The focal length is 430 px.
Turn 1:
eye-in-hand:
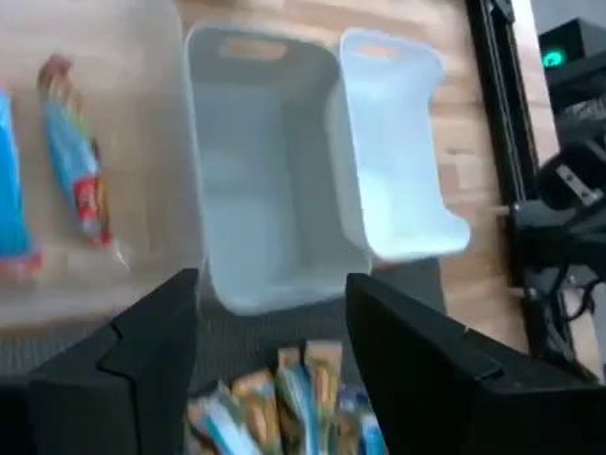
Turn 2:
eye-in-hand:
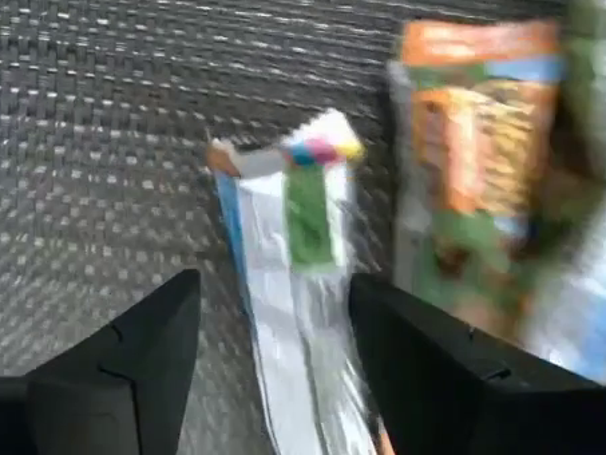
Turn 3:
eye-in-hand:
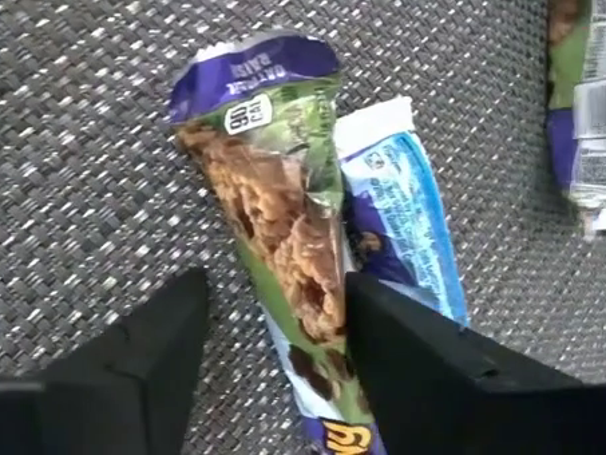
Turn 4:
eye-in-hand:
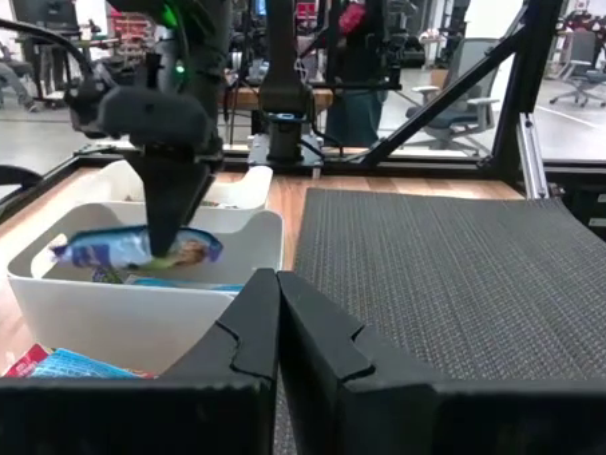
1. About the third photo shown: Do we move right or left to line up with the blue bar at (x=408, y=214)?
right
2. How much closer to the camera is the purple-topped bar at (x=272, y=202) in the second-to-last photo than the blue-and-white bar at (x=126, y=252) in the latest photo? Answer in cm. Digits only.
23.4
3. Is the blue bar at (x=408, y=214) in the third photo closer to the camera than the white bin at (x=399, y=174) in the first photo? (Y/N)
Y
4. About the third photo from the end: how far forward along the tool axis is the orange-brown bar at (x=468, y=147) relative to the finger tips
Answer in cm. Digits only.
1.6
